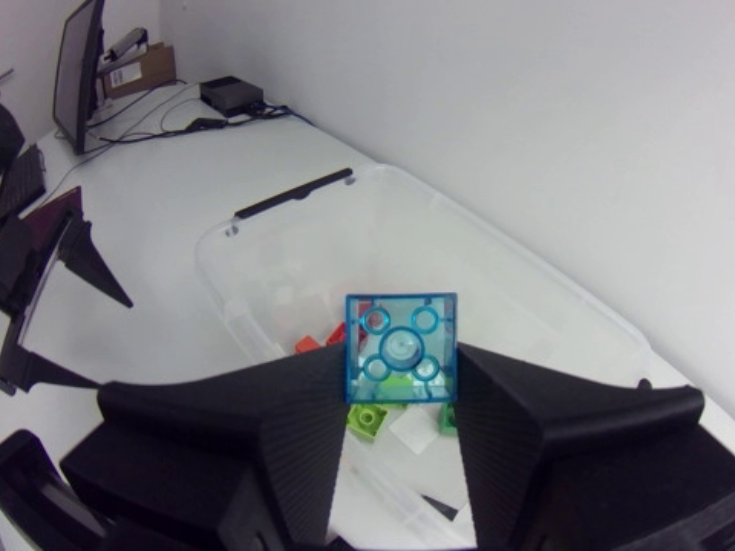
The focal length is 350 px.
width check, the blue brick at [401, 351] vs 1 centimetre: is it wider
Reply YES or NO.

YES

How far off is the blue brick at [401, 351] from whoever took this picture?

about 9.2 centimetres

